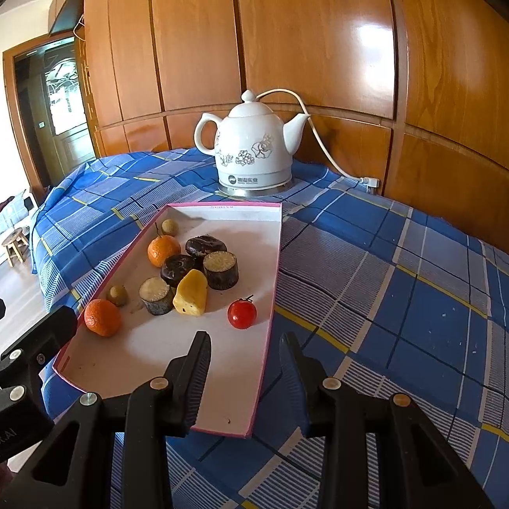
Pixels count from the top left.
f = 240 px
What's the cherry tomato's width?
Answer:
It measures about 1.0 inches.
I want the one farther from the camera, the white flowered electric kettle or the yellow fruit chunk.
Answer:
The white flowered electric kettle is more distant.
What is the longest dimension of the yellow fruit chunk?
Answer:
I make the yellow fruit chunk about 1.8 inches.
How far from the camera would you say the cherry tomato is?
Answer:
8.0 inches.
